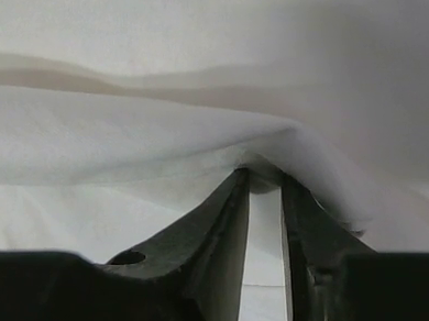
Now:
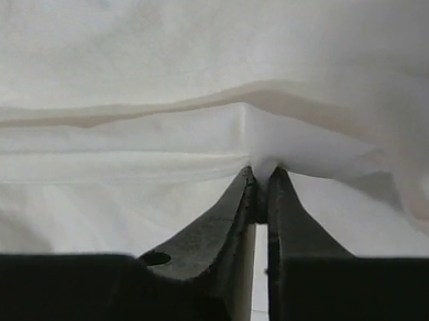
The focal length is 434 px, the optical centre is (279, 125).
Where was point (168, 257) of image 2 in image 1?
on the gripper
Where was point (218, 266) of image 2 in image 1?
on the gripper
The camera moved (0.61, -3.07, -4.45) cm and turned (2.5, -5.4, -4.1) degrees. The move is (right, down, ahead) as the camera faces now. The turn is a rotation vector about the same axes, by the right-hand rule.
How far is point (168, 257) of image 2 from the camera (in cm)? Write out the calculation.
In image 1: it moves with the camera, so can't triangulate
Depth by eye ≈ 7.5 cm
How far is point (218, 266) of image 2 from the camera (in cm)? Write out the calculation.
In image 1: it moves with the camera, so can't triangulate
Depth by eye ≈ 7.2 cm
